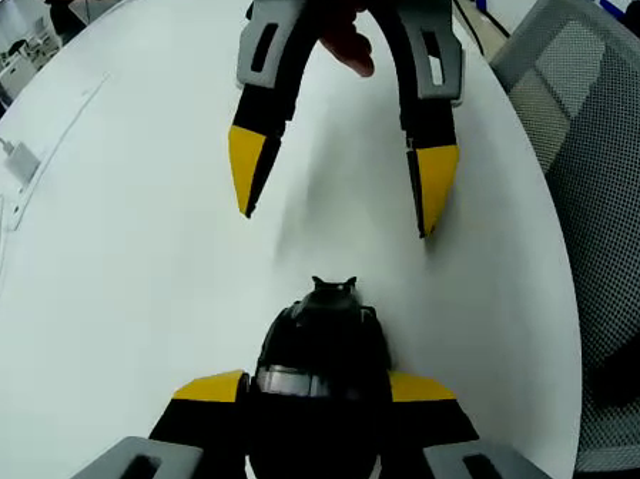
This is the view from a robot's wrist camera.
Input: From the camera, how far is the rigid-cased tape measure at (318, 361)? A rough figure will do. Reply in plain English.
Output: Seen from the camera, the rigid-cased tape measure at (318, 361) lies at a depth of 9 cm.
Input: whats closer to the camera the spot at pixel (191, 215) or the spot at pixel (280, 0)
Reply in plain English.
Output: In this photo, of the spot at pixel (191, 215) and the spot at pixel (280, 0), the one closer to the camera is the spot at pixel (280, 0).
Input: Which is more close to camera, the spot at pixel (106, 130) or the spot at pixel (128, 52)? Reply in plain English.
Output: When the spot at pixel (106, 130) and the spot at pixel (128, 52) are compared by distance to the camera, the closer is the spot at pixel (106, 130).
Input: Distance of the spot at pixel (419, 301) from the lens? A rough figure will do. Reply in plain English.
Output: The spot at pixel (419, 301) sits 18 cm from the camera.
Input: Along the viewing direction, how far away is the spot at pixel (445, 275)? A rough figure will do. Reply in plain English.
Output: The spot at pixel (445, 275) is at a depth of 18 cm.
